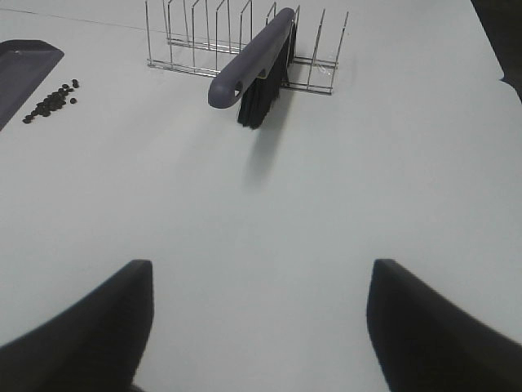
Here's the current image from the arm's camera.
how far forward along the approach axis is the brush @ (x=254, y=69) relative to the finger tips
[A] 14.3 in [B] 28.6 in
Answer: A
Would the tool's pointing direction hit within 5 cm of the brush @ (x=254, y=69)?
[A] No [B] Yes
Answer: B
